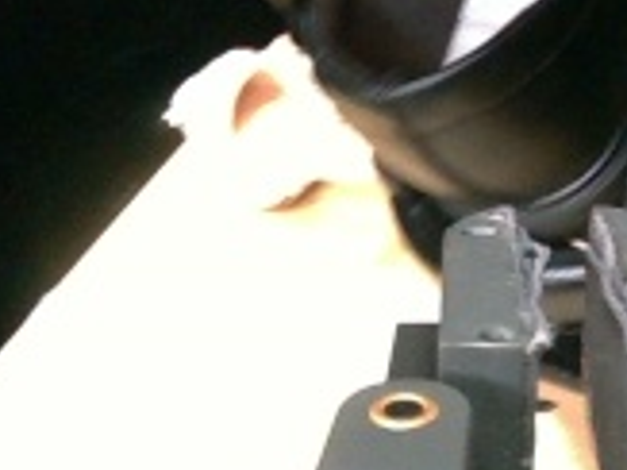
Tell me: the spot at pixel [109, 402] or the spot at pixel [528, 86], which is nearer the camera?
The closer one is the spot at pixel [528, 86].
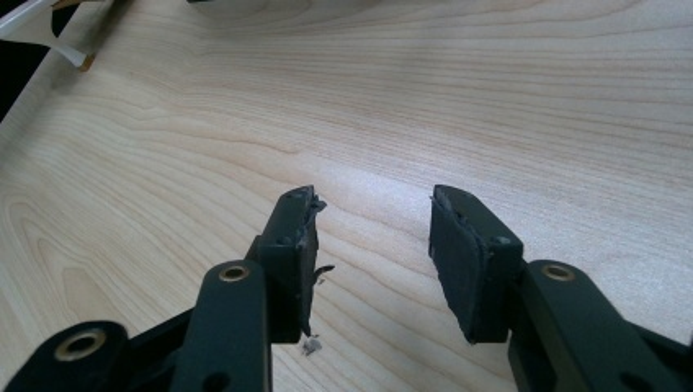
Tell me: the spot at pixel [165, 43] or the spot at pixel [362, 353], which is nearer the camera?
The closer one is the spot at pixel [362, 353].
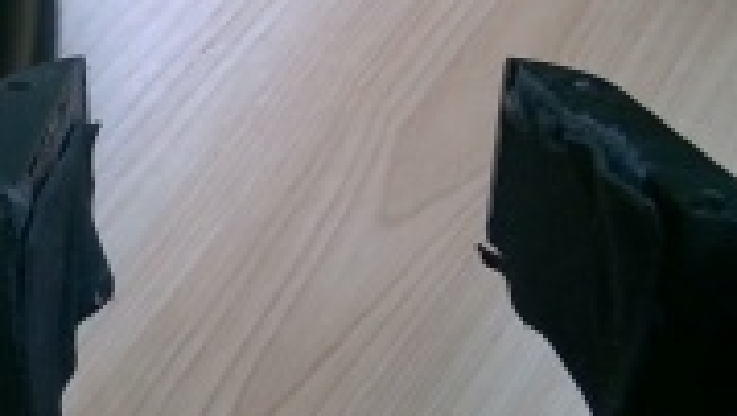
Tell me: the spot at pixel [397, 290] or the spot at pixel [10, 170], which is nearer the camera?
The closer one is the spot at pixel [10, 170].
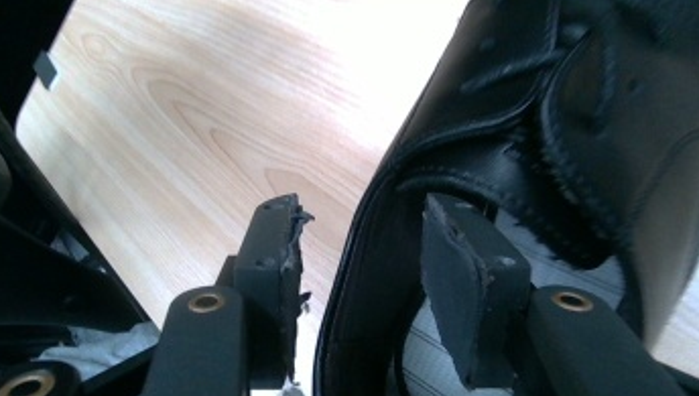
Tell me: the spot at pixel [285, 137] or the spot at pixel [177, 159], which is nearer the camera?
The closer one is the spot at pixel [285, 137].
